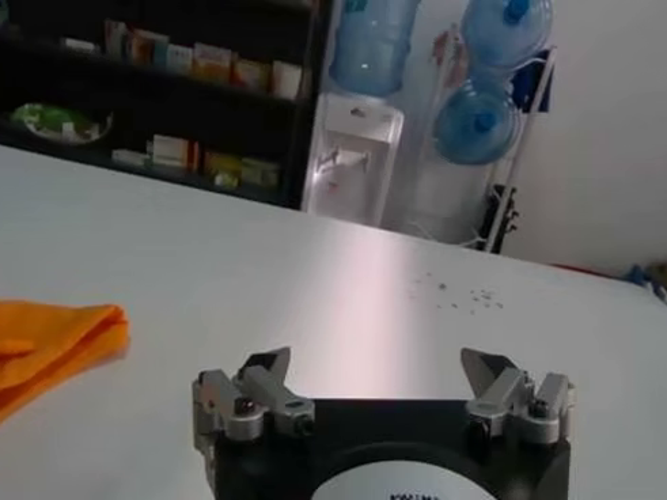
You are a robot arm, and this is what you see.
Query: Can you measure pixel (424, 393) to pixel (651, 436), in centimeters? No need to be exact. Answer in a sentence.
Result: A string stretched from pixel (424, 393) to pixel (651, 436) would measure 19 centimeters.
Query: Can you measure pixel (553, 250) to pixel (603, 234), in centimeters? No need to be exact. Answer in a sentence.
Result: A string stretched from pixel (553, 250) to pixel (603, 234) would measure 22 centimeters.
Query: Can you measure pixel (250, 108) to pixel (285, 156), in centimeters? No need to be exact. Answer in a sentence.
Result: A string stretched from pixel (250, 108) to pixel (285, 156) would measure 24 centimeters.
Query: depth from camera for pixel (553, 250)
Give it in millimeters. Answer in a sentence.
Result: The camera is separated from pixel (553, 250) by 1955 millimeters.
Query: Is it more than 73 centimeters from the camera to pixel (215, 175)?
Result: Yes
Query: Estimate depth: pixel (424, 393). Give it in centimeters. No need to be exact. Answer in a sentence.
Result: The z-distance from the camera to pixel (424, 393) is 36 centimeters.
